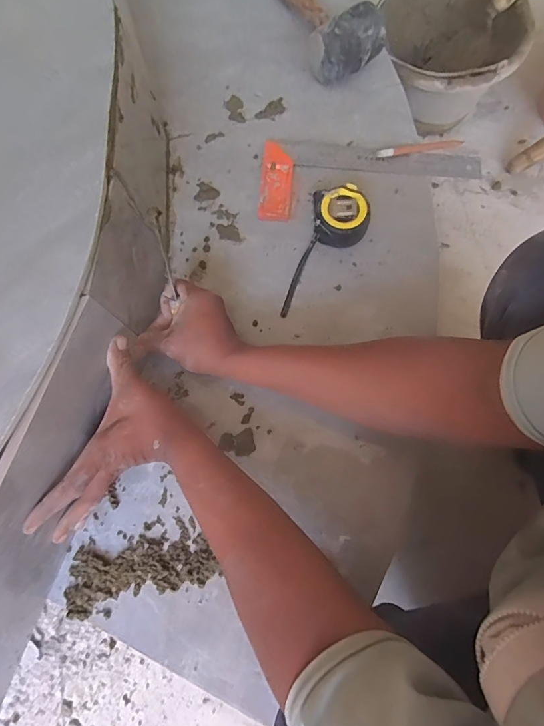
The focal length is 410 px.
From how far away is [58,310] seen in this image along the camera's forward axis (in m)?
0.340

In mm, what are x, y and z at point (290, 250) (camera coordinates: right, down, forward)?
(26, -147, 536)

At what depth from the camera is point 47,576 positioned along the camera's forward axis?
0.435 metres

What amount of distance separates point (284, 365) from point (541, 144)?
0.669 m

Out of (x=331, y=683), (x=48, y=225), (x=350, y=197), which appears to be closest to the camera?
(x=331, y=683)

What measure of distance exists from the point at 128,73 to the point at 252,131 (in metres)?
0.192

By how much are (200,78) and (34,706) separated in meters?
0.939

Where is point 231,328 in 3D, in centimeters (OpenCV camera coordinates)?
(-4.3, -3.6, 44.3)

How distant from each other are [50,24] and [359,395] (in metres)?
0.479

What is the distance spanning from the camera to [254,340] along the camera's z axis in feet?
1.654

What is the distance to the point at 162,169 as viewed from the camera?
55.7cm

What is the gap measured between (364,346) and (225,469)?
0.181 metres

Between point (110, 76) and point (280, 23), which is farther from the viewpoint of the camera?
point (280, 23)

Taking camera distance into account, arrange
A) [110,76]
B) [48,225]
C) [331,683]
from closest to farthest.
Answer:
[331,683], [48,225], [110,76]

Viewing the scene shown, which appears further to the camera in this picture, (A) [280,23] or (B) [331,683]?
(A) [280,23]

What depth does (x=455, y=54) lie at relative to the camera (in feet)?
2.501

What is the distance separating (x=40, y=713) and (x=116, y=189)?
2.357 ft

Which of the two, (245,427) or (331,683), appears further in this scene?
(245,427)

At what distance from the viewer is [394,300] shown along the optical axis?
20.19 inches

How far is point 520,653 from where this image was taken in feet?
0.736

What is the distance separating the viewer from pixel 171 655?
42.5cm

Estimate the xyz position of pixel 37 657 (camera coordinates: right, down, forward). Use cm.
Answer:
(-34.1, 43.2, 60.2)

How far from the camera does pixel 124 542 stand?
44.8 cm
